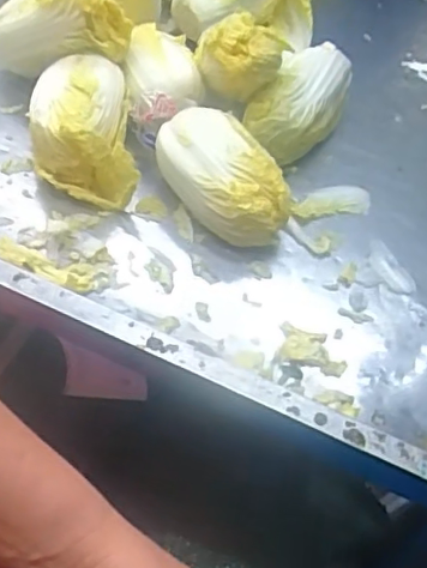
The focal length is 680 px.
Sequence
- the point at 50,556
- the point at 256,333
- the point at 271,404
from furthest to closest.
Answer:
the point at 256,333, the point at 271,404, the point at 50,556

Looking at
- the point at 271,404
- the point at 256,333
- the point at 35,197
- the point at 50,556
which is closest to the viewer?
the point at 50,556

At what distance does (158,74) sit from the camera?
613 mm

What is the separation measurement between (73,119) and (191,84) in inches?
4.83

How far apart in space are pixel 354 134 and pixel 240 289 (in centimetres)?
22.4

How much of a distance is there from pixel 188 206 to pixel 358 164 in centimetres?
18.0

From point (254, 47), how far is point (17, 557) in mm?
431

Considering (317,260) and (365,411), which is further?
(317,260)

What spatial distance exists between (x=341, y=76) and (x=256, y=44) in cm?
11.4

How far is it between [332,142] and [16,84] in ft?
1.048

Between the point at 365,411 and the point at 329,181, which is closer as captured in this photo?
the point at 365,411

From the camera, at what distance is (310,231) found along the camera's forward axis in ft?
1.958

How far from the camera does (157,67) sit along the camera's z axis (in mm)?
611

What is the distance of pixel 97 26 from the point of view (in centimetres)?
59.7

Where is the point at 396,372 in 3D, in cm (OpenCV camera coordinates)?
(13.7, 6.6, 52.2)

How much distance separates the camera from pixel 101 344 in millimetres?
505

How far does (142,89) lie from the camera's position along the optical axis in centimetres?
60.5

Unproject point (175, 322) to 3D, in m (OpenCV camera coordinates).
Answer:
(-0.029, 0.029, 0.521)

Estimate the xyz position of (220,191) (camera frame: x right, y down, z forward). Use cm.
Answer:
(0.5, -7.4, 53.9)

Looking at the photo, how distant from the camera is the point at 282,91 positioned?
0.609 metres

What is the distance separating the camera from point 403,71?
743 mm

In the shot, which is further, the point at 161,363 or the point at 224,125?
the point at 224,125

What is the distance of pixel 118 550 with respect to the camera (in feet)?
1.066
